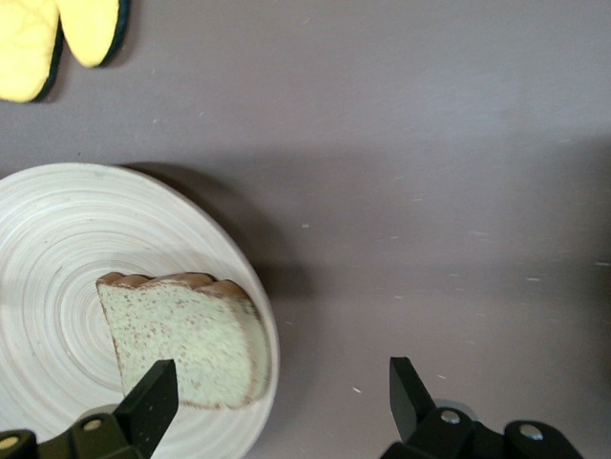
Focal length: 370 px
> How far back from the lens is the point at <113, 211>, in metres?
0.286 metres from the camera.
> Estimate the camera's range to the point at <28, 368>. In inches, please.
14.0 inches.
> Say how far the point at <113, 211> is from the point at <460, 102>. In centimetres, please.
They're about 27.2 centimetres apart.
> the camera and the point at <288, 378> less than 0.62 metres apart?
Yes.
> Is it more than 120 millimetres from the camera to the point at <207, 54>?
Yes.
